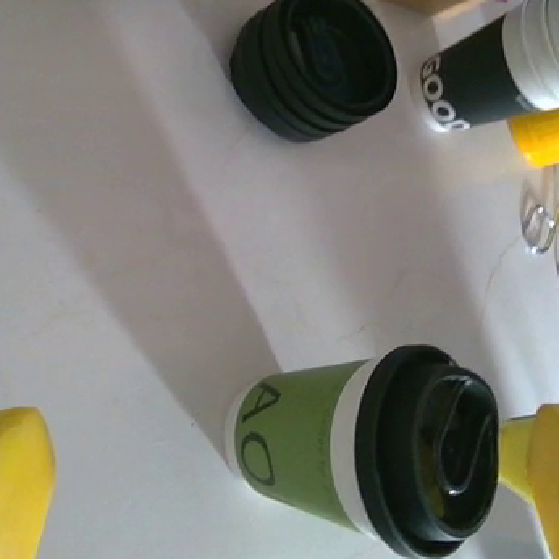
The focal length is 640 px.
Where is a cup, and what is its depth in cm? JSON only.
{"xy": [380, 446], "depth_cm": 25.5}
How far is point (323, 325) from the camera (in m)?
0.409
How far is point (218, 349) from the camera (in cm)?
35.3
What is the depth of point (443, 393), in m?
0.275
